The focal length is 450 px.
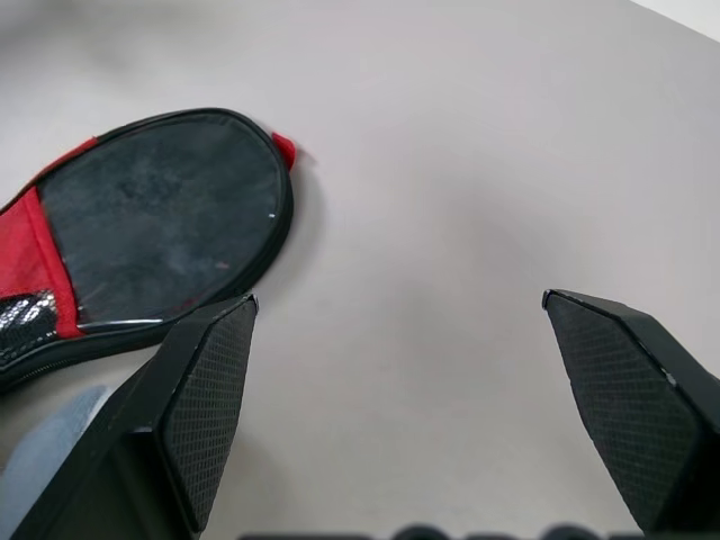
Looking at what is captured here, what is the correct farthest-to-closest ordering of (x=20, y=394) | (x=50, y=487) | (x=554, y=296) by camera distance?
1. (x=20, y=394)
2. (x=554, y=296)
3. (x=50, y=487)

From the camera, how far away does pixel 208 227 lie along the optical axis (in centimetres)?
27.9

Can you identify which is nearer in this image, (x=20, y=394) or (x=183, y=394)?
(x=183, y=394)

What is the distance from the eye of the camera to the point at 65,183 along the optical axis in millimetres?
305

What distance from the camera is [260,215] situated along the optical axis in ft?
0.917

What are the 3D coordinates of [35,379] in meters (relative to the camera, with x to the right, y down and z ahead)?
(-0.174, 0.063, 0.245)

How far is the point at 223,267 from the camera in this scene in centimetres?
26.5

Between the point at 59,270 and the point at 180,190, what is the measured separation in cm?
8.7

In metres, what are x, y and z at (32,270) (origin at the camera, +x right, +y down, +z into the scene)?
(-0.195, 0.003, 0.271)

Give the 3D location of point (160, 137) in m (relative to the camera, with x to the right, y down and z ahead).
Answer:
(-0.135, -0.091, 0.315)

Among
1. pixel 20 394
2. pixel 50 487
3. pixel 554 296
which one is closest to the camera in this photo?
pixel 50 487

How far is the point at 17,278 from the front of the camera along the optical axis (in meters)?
0.269

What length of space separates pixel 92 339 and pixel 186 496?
21.8cm

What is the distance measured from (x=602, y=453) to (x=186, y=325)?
7.8cm

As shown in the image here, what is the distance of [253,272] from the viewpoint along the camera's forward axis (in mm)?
260

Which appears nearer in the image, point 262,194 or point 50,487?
point 50,487

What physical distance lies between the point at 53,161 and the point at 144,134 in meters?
0.067

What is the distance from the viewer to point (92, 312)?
0.256 meters

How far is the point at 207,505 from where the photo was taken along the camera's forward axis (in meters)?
0.071

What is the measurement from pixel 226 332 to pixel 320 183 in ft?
0.720

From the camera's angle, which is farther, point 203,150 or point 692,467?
point 203,150

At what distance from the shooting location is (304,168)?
300 mm

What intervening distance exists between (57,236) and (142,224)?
0.055m
